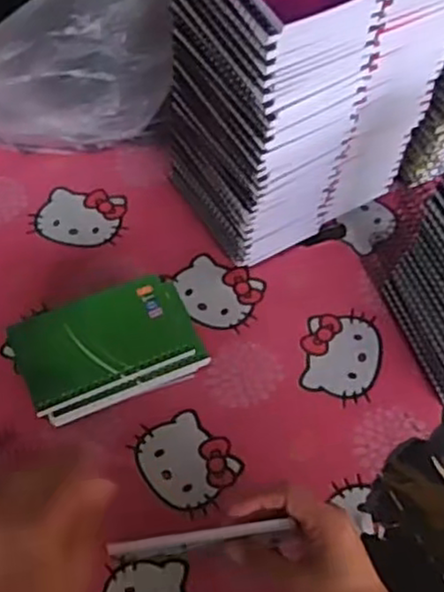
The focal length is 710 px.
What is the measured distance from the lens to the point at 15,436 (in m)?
0.604

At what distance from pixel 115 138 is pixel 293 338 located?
0.919 ft

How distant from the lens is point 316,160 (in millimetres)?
603

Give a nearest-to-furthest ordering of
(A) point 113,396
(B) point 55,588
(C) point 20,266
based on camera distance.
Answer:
(B) point 55,588
(A) point 113,396
(C) point 20,266

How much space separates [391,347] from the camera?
0.660 m

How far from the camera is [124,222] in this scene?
2.384ft

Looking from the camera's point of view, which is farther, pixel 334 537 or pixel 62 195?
pixel 62 195

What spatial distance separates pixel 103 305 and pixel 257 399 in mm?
160

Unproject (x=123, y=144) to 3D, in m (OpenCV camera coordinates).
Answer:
(-0.105, -0.160, 0.767)

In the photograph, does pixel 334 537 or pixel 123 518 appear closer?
pixel 334 537

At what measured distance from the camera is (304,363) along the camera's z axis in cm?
65.0

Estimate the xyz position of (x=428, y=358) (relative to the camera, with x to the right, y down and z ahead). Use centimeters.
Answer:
(18.3, 5.6, 63.3)

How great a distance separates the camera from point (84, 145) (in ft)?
2.457

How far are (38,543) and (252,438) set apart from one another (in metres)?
0.233

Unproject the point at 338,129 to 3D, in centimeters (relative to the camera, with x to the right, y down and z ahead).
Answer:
(9.2, -13.1, 58.0)

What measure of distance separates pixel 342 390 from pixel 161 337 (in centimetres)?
17.6

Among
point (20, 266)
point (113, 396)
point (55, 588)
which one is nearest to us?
point (55, 588)

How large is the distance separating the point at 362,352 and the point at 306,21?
308 millimetres

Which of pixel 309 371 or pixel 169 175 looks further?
pixel 169 175

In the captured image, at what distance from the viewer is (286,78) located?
488 millimetres

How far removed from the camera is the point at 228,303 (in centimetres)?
68.1

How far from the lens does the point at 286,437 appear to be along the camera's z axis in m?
0.611

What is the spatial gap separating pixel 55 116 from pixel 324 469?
422 millimetres
